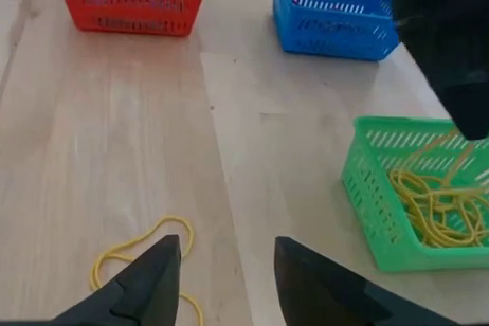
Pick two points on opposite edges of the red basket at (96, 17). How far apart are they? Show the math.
Real size ≈ 12.8 cm
Edges: (72, 17), (195, 17)
Size in pixels = 195 − 72 = 123 px
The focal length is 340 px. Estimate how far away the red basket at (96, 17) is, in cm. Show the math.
Distance from the camera = focal length × real size ÷ size in pixels = 340 × 12.8 ÷ 123 = 35.4 cm
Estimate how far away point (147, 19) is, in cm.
35.9
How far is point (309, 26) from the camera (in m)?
0.364
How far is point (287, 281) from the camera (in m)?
0.093
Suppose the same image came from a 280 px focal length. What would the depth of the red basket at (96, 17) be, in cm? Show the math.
Distance from the camera = focal length × real size ÷ size in pixels = 280 × 12.8 ÷ 123 = 29.1 cm
